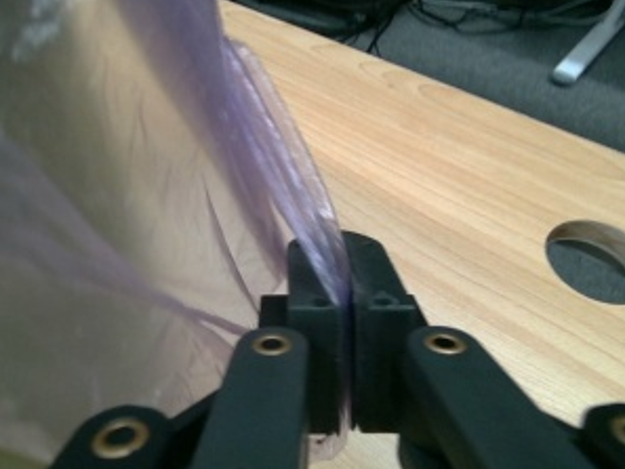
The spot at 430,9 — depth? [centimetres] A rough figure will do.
Roughly 167 centimetres.

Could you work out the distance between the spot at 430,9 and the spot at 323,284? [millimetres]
My estimate is 1835 millimetres.

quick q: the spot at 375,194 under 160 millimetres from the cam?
No

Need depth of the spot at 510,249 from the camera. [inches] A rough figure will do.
It's roughly 9 inches from the lens.

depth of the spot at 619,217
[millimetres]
I'd estimate 244 millimetres.

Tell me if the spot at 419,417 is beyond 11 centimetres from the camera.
No

